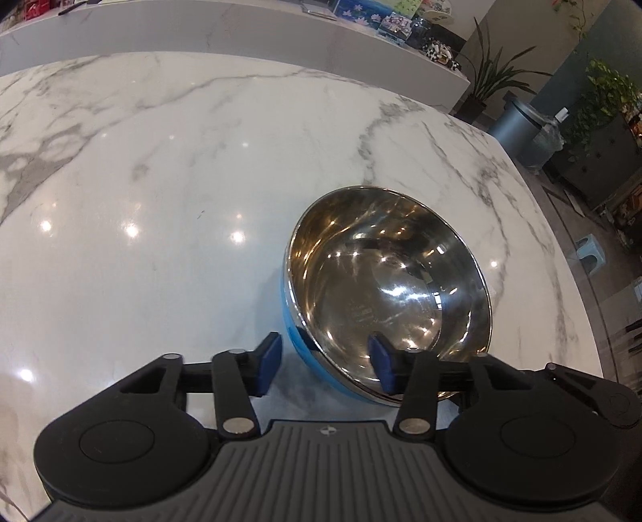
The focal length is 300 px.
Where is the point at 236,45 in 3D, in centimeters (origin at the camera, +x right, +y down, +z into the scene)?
(-39.7, -97.1, 100.2)

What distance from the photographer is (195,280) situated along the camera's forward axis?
0.19 m

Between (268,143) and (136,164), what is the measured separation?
13.0 cm

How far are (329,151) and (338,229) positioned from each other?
159 mm

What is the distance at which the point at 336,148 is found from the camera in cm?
30.9

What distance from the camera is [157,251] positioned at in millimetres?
185

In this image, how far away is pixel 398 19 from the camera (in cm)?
107.5

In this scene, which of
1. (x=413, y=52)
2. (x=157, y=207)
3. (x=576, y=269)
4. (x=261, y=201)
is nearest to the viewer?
(x=157, y=207)

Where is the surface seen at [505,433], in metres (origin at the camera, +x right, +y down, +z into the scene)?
(0.040, 0.037, 0.050)

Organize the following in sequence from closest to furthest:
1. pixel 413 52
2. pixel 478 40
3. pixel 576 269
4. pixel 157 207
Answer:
pixel 157 207
pixel 413 52
pixel 478 40
pixel 576 269

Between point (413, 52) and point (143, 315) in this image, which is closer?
point (143, 315)

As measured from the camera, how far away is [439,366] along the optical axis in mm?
90

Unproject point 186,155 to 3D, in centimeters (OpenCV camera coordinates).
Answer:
(-12.5, -10.0, 23.4)

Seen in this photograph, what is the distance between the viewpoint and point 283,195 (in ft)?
0.82

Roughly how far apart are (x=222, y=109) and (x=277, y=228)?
16.9 cm

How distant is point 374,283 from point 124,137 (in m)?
0.26

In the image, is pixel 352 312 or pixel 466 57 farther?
pixel 466 57

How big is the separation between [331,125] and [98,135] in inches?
10.36

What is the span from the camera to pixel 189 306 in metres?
0.18

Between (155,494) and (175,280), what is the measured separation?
0.16 metres

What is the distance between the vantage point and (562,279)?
38.4 centimetres

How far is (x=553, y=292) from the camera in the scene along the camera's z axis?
13.82 inches

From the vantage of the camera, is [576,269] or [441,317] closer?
[441,317]
